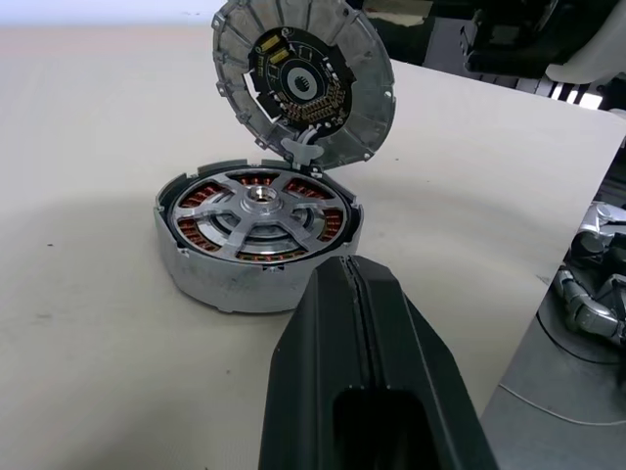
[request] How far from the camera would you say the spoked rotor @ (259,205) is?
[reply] 0.170m.
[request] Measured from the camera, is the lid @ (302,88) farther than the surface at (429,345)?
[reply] Yes.
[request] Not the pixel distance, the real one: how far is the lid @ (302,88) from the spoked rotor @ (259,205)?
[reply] 0.054m.
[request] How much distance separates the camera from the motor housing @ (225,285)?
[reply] 0.149m.
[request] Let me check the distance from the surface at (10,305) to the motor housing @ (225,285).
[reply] 0.080m.
